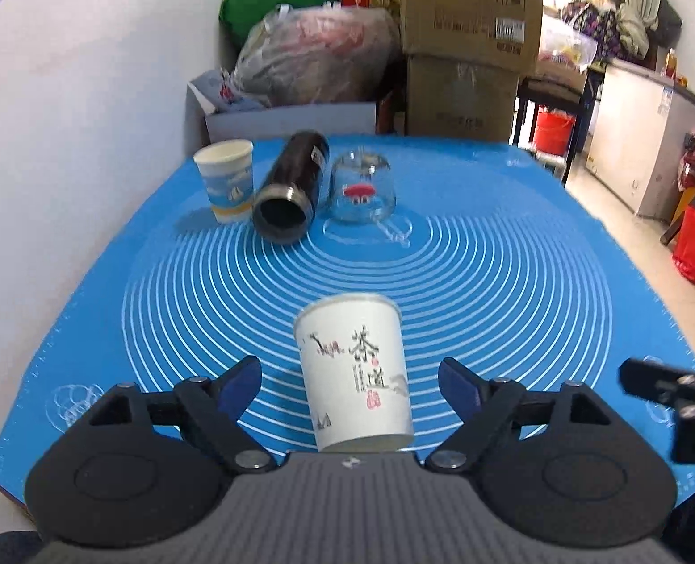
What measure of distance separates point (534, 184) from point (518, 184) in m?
0.040

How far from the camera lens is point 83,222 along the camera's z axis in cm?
33.3

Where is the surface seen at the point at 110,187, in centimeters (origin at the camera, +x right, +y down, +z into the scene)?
(-34.9, -13.8, 38.5)

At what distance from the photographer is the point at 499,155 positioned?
1.853 ft

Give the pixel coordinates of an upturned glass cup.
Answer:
(361, 187)

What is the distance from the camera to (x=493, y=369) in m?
0.224

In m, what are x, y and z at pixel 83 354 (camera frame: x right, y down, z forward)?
(-0.249, 0.068, 0.234)

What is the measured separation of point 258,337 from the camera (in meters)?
0.255

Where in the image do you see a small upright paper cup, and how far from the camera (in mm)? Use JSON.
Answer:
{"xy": [226, 185], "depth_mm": 351}

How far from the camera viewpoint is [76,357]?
23.1 cm

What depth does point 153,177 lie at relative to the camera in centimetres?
49.5

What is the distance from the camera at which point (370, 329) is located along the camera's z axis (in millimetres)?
178

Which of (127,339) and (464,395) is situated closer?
(464,395)

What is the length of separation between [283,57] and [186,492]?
2.511ft

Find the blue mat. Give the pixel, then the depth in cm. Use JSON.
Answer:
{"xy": [506, 276], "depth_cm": 30.1}

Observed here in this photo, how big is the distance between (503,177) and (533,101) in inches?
13.94

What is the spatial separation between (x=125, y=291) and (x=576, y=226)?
0.562 meters

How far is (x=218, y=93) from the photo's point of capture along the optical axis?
22.25 inches

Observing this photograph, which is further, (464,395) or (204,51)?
(204,51)

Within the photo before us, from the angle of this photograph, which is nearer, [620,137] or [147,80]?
[147,80]
